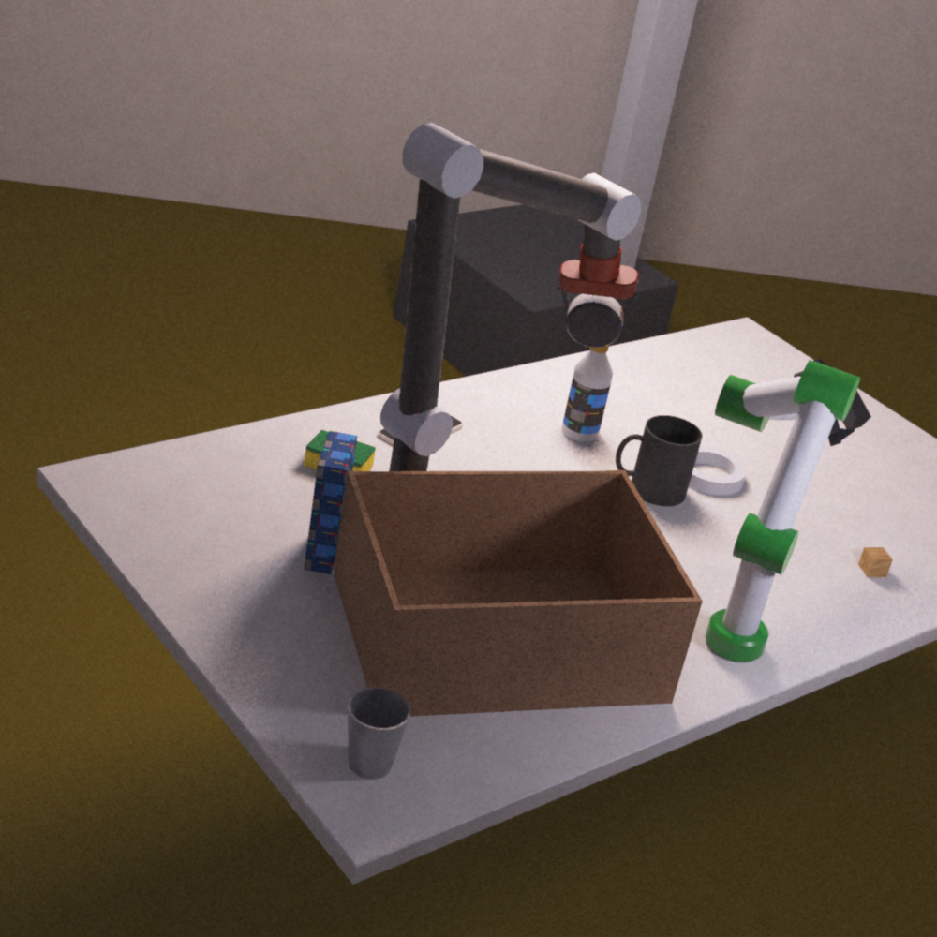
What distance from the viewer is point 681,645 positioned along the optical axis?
2.017 m

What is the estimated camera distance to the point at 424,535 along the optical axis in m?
2.188

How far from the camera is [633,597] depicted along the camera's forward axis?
85.61 inches

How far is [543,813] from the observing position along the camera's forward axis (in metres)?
2.882

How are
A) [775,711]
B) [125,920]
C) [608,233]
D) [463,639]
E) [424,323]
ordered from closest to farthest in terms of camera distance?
[463,639] → [424,323] → [608,233] → [125,920] → [775,711]

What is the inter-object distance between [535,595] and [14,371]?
211.3cm

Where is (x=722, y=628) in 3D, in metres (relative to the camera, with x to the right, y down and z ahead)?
(0.351, 0.220, 2.172)

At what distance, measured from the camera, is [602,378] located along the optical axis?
100.58 inches

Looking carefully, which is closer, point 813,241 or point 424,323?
point 424,323

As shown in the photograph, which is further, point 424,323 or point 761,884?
point 761,884

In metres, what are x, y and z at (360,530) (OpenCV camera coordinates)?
(-0.140, 0.081, 2.037)

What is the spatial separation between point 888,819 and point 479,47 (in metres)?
2.681

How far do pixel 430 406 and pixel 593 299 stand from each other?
1.129 ft

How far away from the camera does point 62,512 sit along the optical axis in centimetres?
224.9

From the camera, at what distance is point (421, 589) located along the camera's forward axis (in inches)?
86.21

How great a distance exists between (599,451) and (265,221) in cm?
255.4

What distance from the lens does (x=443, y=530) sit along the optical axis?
2.192 m
